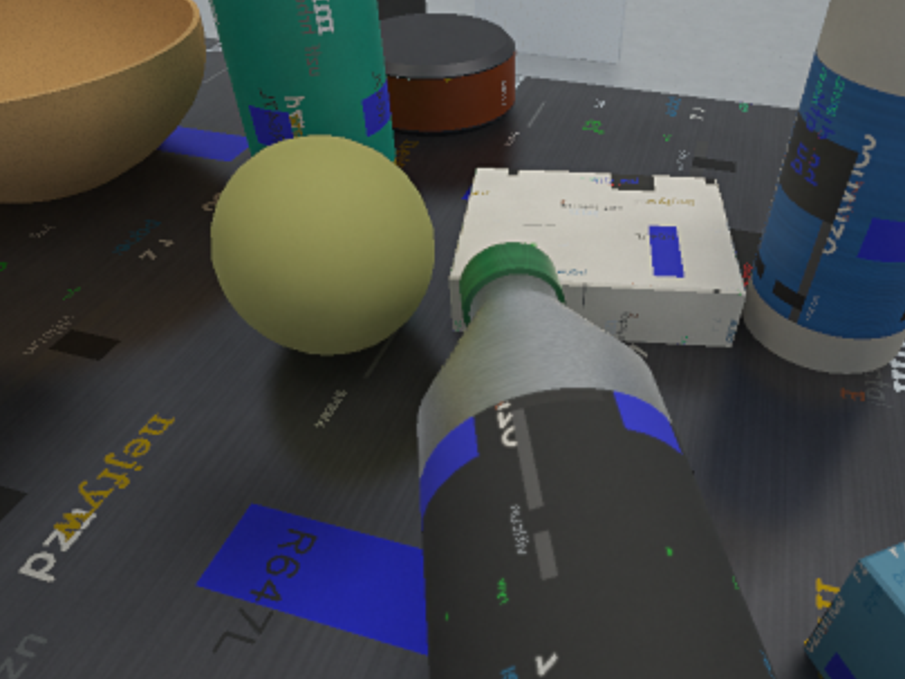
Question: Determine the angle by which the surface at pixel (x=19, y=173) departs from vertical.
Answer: 35 deg

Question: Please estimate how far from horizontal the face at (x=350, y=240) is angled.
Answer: 57 deg

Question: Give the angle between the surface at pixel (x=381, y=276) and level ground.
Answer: 78 deg

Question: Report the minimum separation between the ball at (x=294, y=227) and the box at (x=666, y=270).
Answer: 0.6 cm

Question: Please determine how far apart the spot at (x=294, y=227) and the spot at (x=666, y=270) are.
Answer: 11.6 cm

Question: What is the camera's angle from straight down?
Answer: 49 deg

